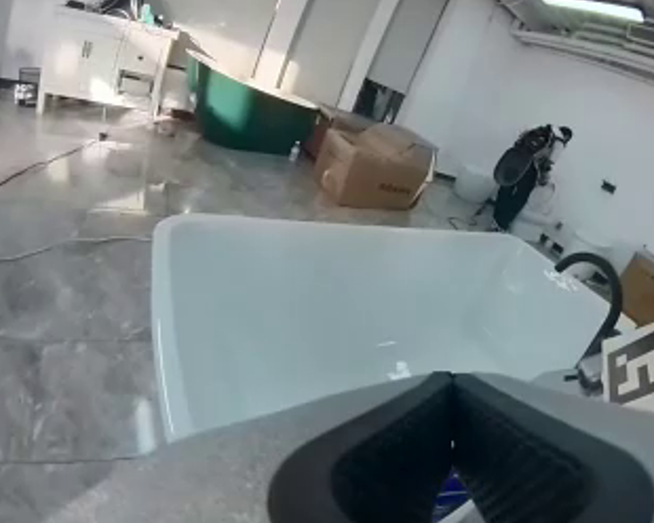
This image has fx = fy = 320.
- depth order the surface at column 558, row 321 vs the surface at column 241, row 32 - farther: surface at column 241, row 32
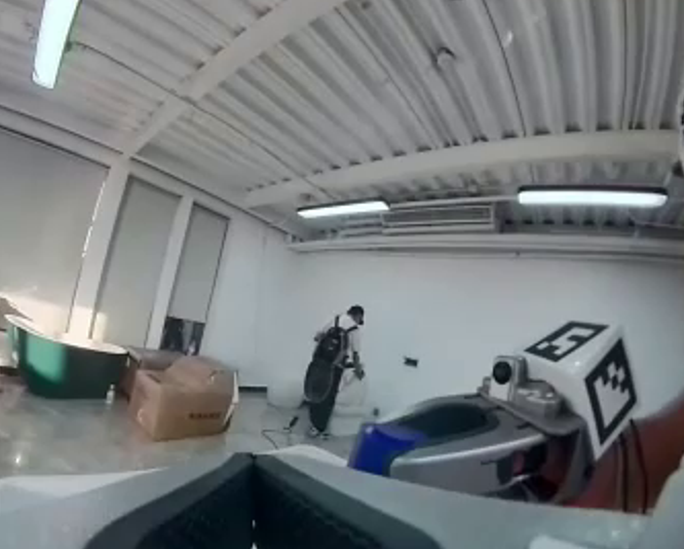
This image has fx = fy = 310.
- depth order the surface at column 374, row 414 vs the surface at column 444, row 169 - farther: surface at column 374, row 414
